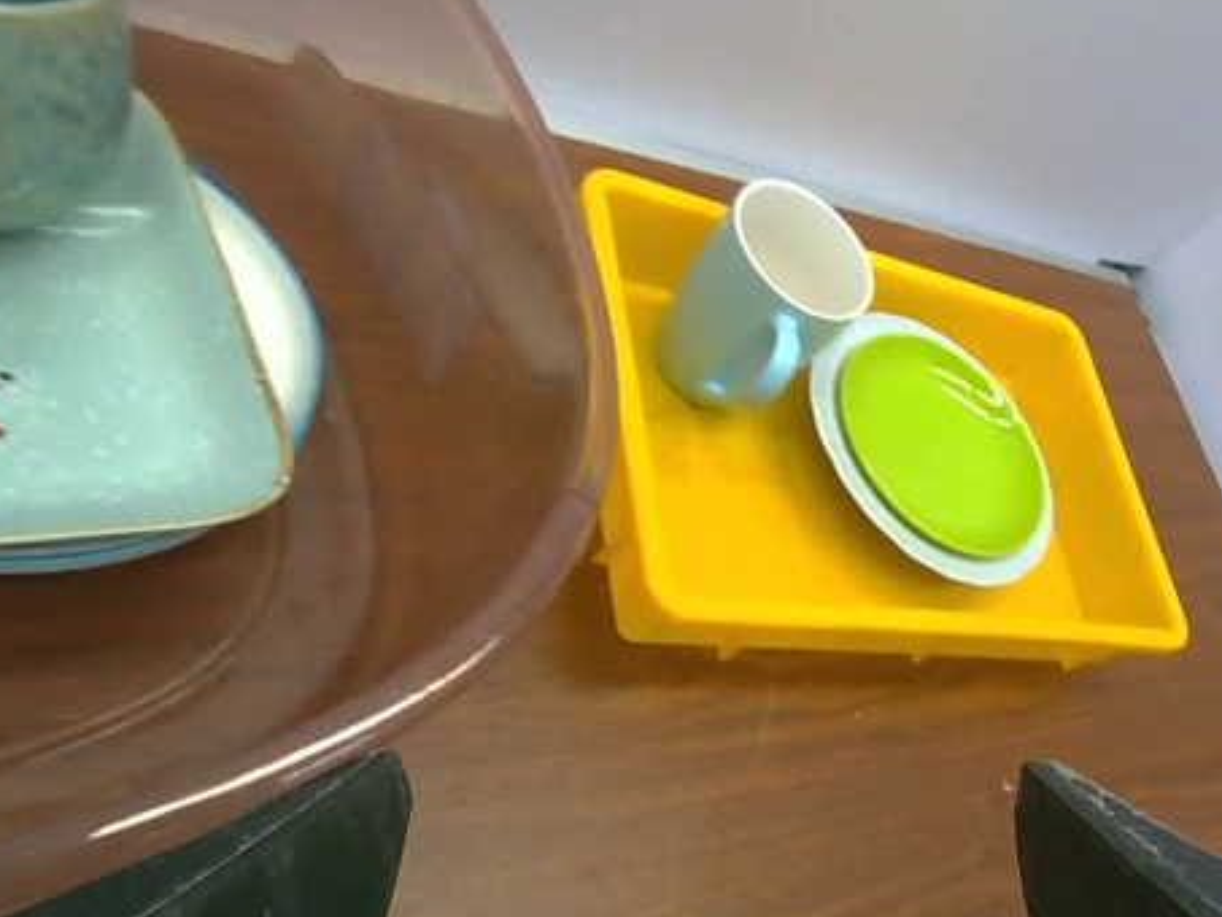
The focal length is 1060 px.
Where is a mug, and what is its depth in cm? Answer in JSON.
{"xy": [780, 279], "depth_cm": 52.9}
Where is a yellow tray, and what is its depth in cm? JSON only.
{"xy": [737, 543], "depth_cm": 55.0}
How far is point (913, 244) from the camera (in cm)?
76.2
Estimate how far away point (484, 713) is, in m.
0.44
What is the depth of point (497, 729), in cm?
43.8
